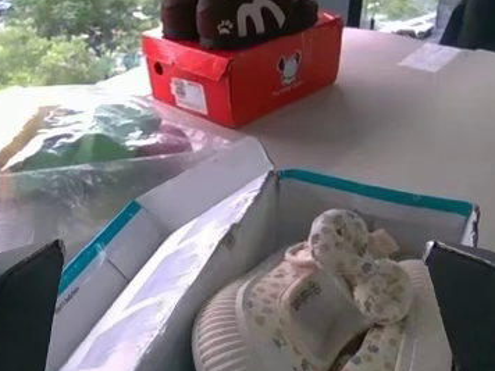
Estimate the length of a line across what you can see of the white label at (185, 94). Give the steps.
Real size ≈ 3.7 cm
Edges: (171, 90), (205, 100)
Size in the image = √((205 - 171)² + (100 - 90)²) = 35 px
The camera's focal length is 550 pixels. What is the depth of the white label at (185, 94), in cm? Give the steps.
Distance = focal length × real size / size in the image = 550 × 3.7 / 35 = 58.1 cm
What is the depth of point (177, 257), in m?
0.324
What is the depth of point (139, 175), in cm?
42.6
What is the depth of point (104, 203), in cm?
41.1
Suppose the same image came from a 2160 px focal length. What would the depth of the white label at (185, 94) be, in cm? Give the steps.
Distance = focal length × real size / size in the image = 2160 × 3.7 / 35 = 228.3 cm
